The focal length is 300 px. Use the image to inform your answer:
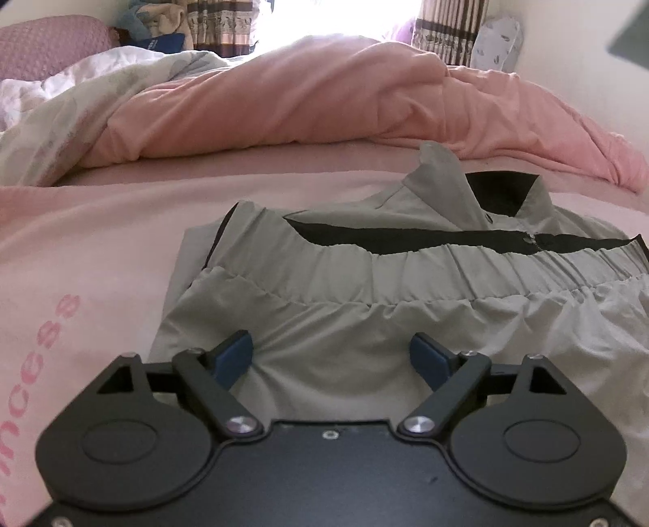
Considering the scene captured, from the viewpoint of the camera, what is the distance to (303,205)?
0.271 metres

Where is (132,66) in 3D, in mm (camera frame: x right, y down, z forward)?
(-340, -326, 329)

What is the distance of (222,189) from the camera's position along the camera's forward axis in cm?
28.1

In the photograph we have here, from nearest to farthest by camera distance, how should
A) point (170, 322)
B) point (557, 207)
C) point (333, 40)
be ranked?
point (170, 322), point (557, 207), point (333, 40)

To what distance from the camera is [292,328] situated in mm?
140

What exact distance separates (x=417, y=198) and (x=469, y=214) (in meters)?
0.049

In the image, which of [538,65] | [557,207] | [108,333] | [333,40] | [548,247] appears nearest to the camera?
[108,333]

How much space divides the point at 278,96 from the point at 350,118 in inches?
4.34

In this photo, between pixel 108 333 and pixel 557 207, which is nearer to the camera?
pixel 108 333

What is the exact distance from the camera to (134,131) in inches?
12.10

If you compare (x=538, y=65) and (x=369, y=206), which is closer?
(x=369, y=206)

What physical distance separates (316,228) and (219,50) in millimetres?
1977

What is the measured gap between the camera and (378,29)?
2.018m

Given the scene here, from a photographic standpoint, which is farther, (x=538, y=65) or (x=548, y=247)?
(x=538, y=65)

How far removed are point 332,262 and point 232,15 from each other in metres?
2.029

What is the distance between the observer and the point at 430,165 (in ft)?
0.828

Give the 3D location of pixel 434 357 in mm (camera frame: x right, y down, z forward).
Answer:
(39, 38, 110)

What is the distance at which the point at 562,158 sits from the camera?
50.0 cm

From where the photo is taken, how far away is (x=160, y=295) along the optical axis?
6.79 inches

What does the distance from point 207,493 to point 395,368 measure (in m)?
0.111

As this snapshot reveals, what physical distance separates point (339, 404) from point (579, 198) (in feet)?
1.718

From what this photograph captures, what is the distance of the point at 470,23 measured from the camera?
1.522 meters

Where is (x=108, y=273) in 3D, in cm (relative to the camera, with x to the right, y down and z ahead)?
(-17.3, 0.9, 17.9)
